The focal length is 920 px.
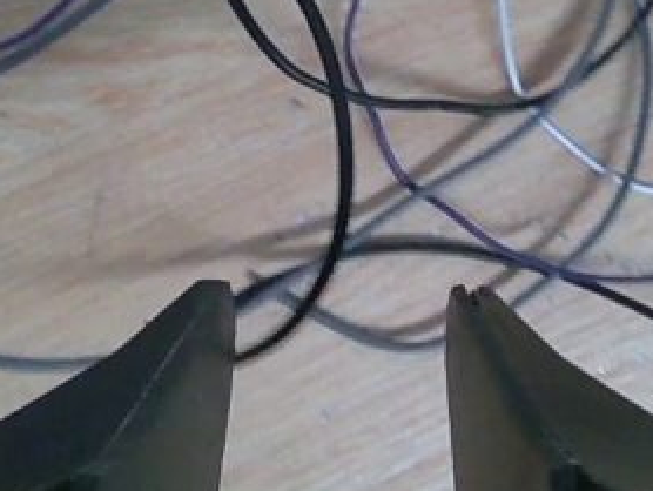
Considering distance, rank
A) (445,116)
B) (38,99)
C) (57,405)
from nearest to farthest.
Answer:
(57,405), (38,99), (445,116)

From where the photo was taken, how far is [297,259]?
0.706 ft

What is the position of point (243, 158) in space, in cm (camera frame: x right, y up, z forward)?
(-1.9, 2.0, 20.6)

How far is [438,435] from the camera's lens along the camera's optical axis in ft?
0.774

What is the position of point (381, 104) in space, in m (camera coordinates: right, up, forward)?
(0.012, 0.031, 0.199)

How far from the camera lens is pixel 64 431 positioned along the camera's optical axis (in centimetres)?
8.6

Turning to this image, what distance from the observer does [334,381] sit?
0.739ft

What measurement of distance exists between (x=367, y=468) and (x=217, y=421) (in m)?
0.110

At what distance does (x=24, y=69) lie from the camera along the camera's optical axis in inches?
7.51

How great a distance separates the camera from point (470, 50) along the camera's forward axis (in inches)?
8.34

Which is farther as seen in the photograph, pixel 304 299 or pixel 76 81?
pixel 304 299

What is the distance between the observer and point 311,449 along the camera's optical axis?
0.750 ft

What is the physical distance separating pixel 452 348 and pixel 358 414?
0.098 m

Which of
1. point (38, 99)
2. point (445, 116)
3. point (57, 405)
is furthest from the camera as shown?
point (445, 116)

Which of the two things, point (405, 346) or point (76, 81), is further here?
point (405, 346)

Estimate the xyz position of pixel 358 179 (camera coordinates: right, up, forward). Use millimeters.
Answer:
(7, 15, 214)

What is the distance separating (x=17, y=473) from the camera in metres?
0.072

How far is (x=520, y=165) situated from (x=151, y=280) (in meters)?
0.092

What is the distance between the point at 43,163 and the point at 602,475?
6.06 inches

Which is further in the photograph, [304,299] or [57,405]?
[304,299]

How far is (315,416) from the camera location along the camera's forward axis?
227mm

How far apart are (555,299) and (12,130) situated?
0.446 ft
